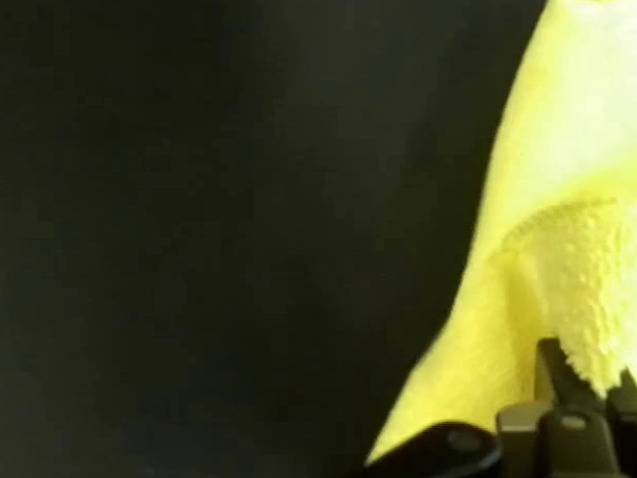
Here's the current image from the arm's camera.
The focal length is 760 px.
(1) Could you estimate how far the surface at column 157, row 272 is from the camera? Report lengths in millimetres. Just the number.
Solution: 198
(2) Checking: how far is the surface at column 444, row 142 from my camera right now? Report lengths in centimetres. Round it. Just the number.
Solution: 21
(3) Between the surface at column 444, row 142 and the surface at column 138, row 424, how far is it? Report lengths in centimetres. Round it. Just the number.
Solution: 11
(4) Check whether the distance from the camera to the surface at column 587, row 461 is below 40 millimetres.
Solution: no
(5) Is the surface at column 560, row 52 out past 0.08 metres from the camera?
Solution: yes
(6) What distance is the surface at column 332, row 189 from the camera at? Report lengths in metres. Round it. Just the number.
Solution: 0.20
